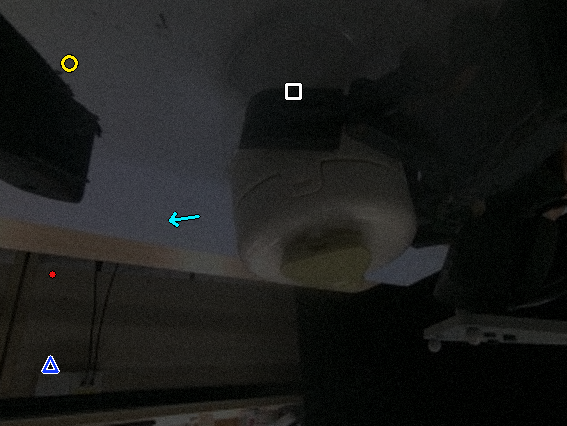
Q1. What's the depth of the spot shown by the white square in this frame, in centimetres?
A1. 14.1 centimetres

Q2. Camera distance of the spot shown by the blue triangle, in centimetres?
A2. 118.5 centimetres

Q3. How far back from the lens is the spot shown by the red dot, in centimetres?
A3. 132.1 centimetres

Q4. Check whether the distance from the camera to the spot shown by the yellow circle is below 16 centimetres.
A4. no

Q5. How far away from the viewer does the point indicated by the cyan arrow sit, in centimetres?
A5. 34.7 centimetres

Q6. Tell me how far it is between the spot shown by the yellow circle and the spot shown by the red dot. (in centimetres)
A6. 132.7 centimetres

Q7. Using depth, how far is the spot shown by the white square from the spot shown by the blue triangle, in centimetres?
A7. 134.9 centimetres

